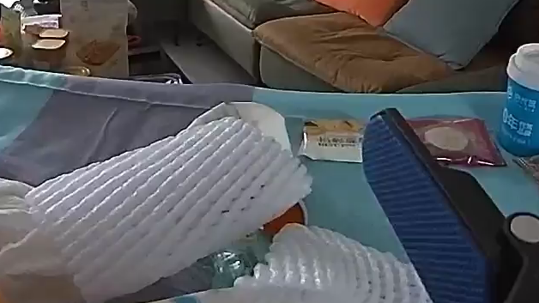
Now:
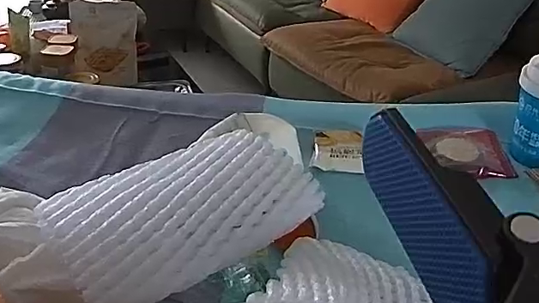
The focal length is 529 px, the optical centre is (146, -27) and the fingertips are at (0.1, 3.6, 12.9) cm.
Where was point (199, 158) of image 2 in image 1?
[188, 144]
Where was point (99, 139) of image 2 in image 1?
[91, 129]
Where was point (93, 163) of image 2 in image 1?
[84, 152]
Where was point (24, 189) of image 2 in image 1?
[15, 178]
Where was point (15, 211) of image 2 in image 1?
[6, 199]
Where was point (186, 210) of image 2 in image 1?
[175, 194]
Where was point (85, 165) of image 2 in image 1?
[77, 154]
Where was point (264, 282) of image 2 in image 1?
[252, 266]
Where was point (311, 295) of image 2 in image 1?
[298, 278]
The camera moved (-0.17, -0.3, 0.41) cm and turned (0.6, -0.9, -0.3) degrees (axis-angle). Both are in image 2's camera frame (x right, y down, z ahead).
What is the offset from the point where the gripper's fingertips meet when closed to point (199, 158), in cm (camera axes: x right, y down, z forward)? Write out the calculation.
In image 1: (188, 144)
Lens distortion: small
Without the rotation = (188, 144) rotated by (-0.6, 0.9, 0.3) degrees = (196, 151)
Disparity in y = 151 − 158 = -7 px, too small to triangulate
Estimated depth ≈ 24.7 cm
Right of the camera ≈ 2.6 cm
Down from the camera ≈ 9.1 cm
Offset = (right, down, depth) − fingertips = (2.6, 9.1, 24.7) − (0.1, 3.6, 12.9) = (2.5, 5.5, 11.8) cm
Between the fingers? no
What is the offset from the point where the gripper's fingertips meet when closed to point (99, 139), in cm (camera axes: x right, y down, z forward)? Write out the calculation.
In image 1: (91, 129)
Lens distortion: small
Without the rotation = (91, 129) rotated by (-0.6, 0.9, 0.3) degrees = (98, 135)
Disparity in y = 135 − 139 = -4 px, too small to triangulate
Estimated depth ≈ 38.1 cm
Right of the camera ≈ -3.5 cm
Down from the camera ≈ 12.4 cm
Offset = (right, down, depth) − fingertips = (-3.5, 12.4, 38.1) − (0.1, 3.6, 12.9) = (-3.6, 8.8, 25.2) cm
Between the fingers? no
